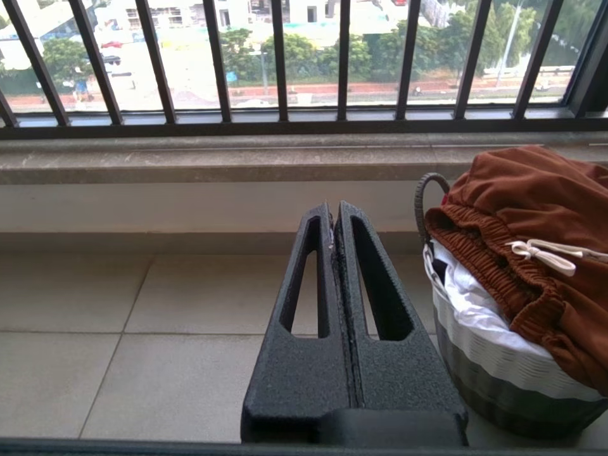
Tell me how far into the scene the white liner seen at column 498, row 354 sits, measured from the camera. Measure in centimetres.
It's 51.3 cm away.
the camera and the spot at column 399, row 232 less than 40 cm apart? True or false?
false
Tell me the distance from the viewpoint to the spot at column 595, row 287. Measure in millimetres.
About 493 mm from the camera.
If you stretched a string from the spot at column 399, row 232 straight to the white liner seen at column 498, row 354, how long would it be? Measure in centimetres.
Straight line: 51.4 cm.
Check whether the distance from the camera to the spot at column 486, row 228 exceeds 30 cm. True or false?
true
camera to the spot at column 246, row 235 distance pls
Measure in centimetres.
Looks like 102.8 cm.
